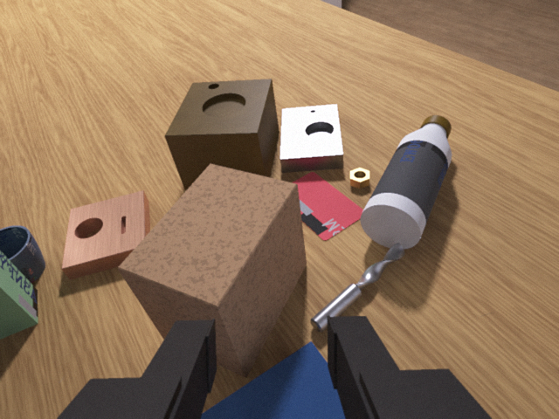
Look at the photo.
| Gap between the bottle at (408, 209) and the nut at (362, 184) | 19 mm |
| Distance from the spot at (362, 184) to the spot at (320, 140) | 74 mm |
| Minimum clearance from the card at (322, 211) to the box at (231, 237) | 31 mm |
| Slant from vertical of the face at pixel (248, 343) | 0° |
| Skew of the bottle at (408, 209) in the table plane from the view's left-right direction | 61° |
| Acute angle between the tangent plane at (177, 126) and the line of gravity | 90° |
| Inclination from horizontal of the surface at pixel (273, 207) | 1° |
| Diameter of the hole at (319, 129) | 34 mm |
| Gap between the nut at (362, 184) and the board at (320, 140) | 18 mm |
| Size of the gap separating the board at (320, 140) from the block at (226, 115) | 5 mm |
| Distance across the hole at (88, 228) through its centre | 28 mm |
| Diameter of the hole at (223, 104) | 47 mm |
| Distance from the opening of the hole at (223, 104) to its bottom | 6 mm |
